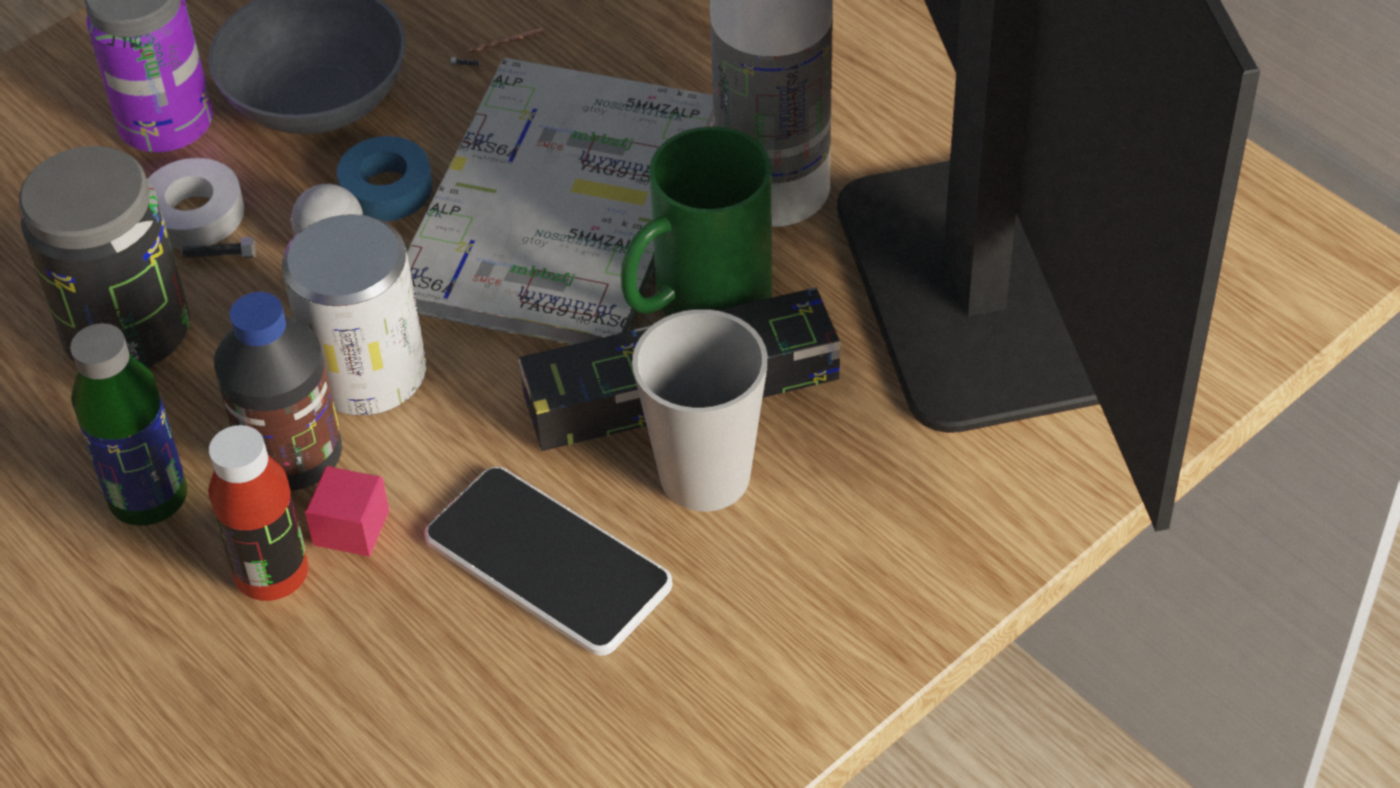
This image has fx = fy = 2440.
Given the bolt located at [222, 249] and the bottle located at [255, 516], return the one closer to the camera. Answer in a sentence.
Answer:
From the camera's viewpoint, the closer of the bolt located at [222, 249] and the bottle located at [255, 516] is the bottle.
Given the bowl located at [307, 61] and the mug located at [705, 240], return the one closer to the camera. Answer in a sentence.
Answer:
From the camera's viewpoint, the closer of the bowl located at [307, 61] and the mug located at [705, 240] is the mug.
Given point [1012, 382] and point [1395, 742], return the one closer to the camera. Answer in a sentence.
Answer:
From the camera's viewpoint, the closer of point [1012, 382] and point [1395, 742] is point [1012, 382].
Given point [840, 9] and point [555, 611], return the one closer to the camera. Answer in a sentence.
Answer:
From the camera's viewpoint, the closer of point [840, 9] and point [555, 611] is point [555, 611].
Report the depth value at point [349, 27]. Use feet. Answer in a sentence.
Answer:
From the lens, point [349, 27] is about 5.6 ft away.
